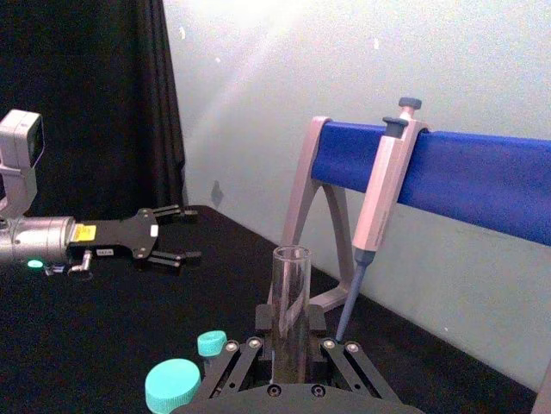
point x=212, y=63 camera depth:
77.5 cm.
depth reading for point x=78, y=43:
82.0 cm.
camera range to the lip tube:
No lip tube in view.
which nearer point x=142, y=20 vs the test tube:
The test tube.
